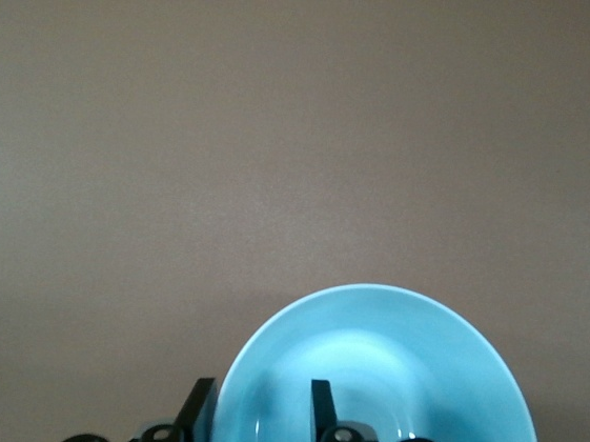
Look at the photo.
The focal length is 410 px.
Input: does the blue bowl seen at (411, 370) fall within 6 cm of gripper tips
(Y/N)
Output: N
